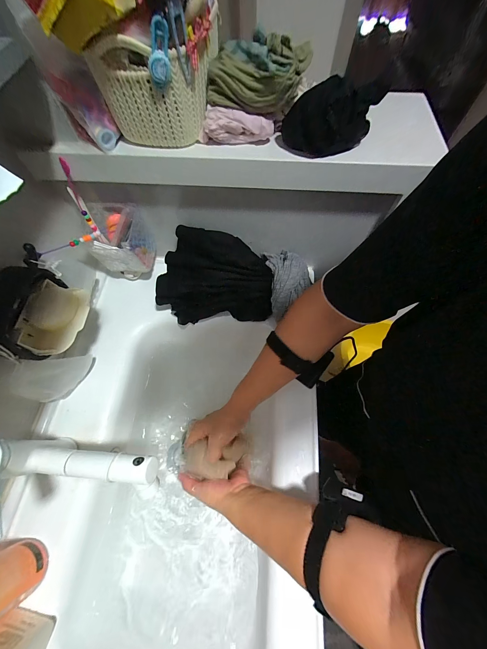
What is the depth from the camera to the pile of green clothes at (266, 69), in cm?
31.4
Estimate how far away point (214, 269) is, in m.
0.43
